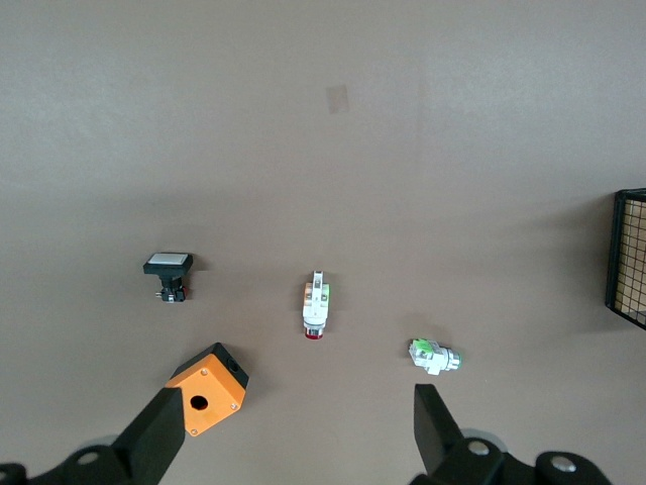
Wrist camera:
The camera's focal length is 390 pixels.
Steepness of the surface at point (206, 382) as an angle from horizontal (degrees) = 3
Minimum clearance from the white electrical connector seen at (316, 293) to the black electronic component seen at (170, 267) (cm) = 14.0
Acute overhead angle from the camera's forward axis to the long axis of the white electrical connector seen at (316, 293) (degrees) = 2
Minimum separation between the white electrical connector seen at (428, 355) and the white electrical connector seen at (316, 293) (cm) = 11.9
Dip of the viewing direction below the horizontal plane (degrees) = 75
